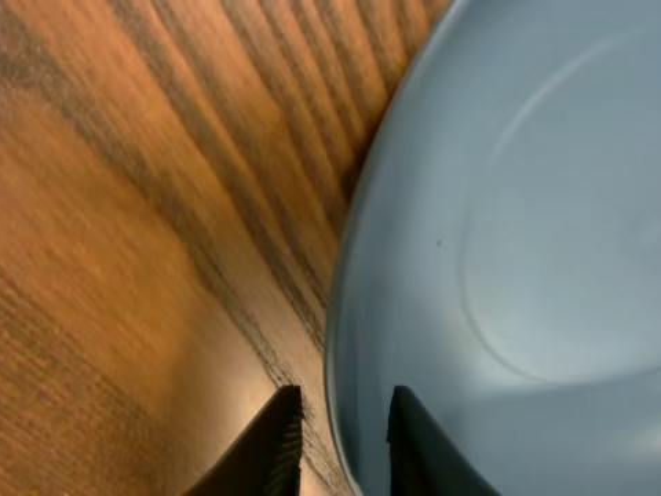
Find the distance between the spot at pixel <211, 396> and the camera. I need it in centimeters. Leave out the unit. Answer: 13.6
Find the distance between the spot at pixel <379, 182> and the camera. I need it in centimeters. Leave out the unit. Answer: 10.7
Find the distance between the spot at pixel <80, 239> and the camera. I need it in centimeters. Leave out the unit. Answer: 11.2
Find the distance between the spot at pixel <88, 32> and the camera. I need it in centimeters. Leave out the unit. Answer: 9.5
Find the distance between the spot at pixel <426, 404> and the camera. I need it in centimeters. Leave out the unit. Answer: 12.4
Find the distance between the spot at pixel <420, 174> and the camera. I need it in centimeters. Leave out the unit. Answer: 10.7
Camera-to-spot at pixel <402, 36> range? I need it in centimeters. Leave out the unit. Answer: 10.1
Using depth, how far is the spot at pixel <402, 36> from the spot at pixel <80, 239>? I need it in centimeters. Leave out the unit. Answer: 9.1
